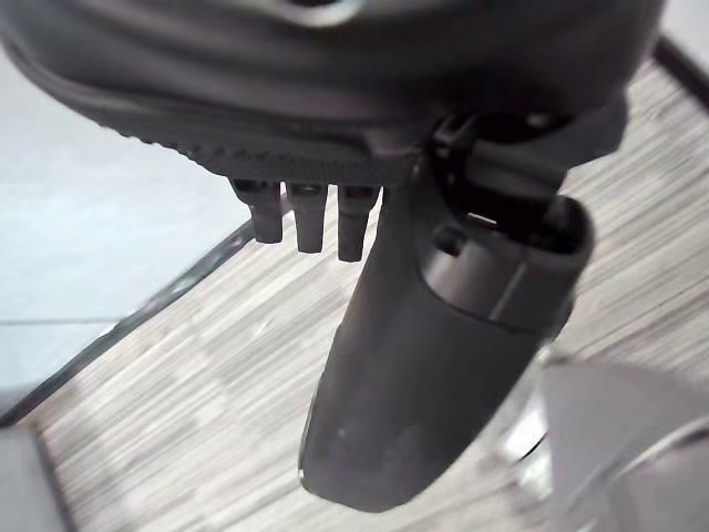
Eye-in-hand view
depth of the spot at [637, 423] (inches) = 5.7
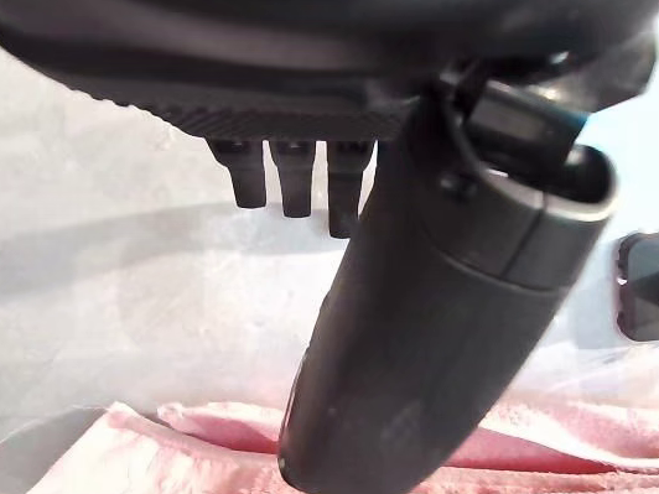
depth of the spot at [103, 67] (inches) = 2.0
